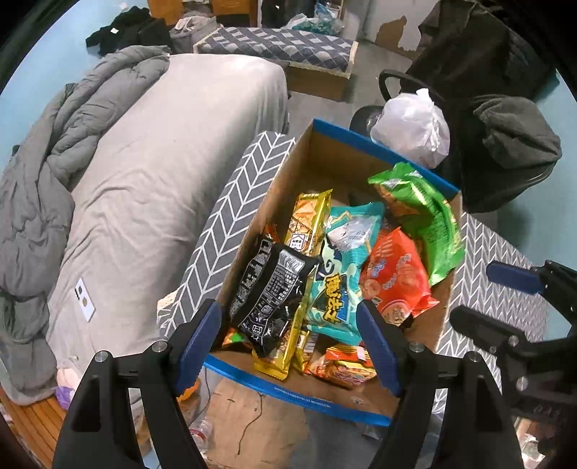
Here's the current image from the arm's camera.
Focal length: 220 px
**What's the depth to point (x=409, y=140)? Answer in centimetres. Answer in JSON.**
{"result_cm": 50.4}

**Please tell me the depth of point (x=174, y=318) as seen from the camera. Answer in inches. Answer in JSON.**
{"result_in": 10.6}

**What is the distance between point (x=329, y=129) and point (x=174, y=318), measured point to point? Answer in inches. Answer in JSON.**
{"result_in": 12.9}

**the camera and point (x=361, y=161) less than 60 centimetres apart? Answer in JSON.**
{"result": true}

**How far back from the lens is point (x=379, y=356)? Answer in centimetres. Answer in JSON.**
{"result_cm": 8.2}

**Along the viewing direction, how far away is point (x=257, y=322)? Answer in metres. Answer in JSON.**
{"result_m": 0.187}

